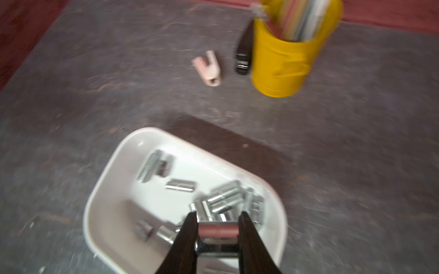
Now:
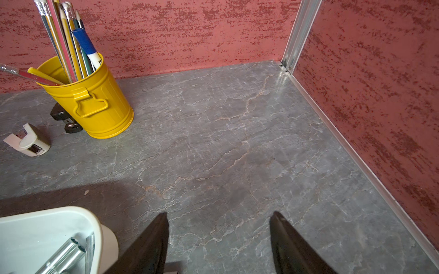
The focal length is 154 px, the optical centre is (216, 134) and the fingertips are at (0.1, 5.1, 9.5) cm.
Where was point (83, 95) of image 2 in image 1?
[296, 59]
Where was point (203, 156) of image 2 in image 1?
[376, 179]
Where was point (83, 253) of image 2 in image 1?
[242, 201]
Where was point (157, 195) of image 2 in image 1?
[309, 191]
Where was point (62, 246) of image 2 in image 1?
[229, 186]
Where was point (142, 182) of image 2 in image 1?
[296, 167]
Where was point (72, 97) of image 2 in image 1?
[283, 56]
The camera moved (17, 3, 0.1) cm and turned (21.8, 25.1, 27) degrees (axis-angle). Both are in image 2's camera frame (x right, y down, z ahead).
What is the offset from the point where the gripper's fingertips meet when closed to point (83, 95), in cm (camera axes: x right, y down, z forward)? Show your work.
Same point in image 1: (296, 59)
Lens distortion: small
Corrected for the turn = (296, 59) rotated by (-21.8, -25.1, -27) degrees = (198, 116)
Disparity in x = 198 - 83 = 115 px
Pixels from centre = 198 - 216 = -18 px
Depth = (focal length * move right - pixels from centre * move ahead) / disparity = (154 * 17 - (-18) * 0.1) / 115 = (2618 - (-1.8)) / 115 = 2619.8 / 115 = 22.8 cm
Right of the camera ~ -19.8 cm
Down from the camera ~ -5.3 cm
Offset = (right, down, depth) - fingertips = (-19.8, -5.3, 22.8) - (0.1, 5.1, 9.5) = (-19.9, -10.4, 13.3) cm
Would closing now pinch that exact spot? no
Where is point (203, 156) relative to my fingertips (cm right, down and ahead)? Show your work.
Same point in image 1: (376, 179)
Lens distortion: small
Corrected for the turn = (376, 179) rotated by (-21.8, -25.1, -27) degrees = (297, 173)
Disparity in x = 297 - 203 = 94 px
Pixels from centre = 297 - 216 = 81 px
Depth = (focal length * move right - pixels from centre * move ahead) / disparity = (154 * 17 - 81 * 0.1) / 94 = (2618 - 8.1) / 94 = 2609.9 / 94 = 27.8 cm
Right of the camera ~ -2.4 cm
Down from the camera ~ 3.7 cm
Offset = (right, down, depth) - fingertips = (-2.4, 3.7, 27.8) - (0.1, 5.1, 9.5) = (-2.5, -1.4, 18.3) cm
Would closing now pinch that exact spot? no
